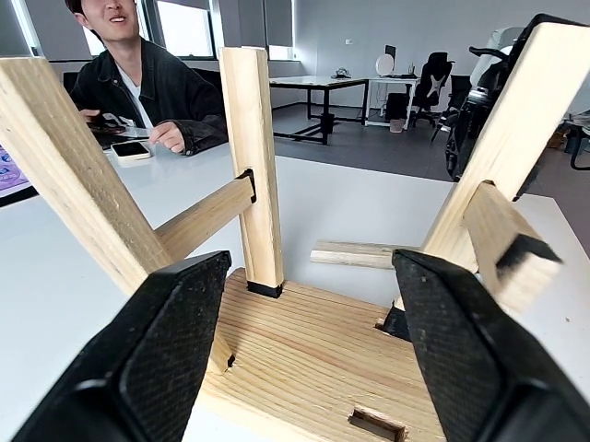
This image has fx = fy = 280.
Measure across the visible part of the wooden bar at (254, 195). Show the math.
Actual size ≈ 21.1 cm
Opposite edges: (242, 48), (262, 291)
Size in the image = √((262 − 242)² + (291 − 48)²) = 244 px
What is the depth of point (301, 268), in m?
0.369
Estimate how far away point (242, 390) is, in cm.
21.0
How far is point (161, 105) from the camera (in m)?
0.916
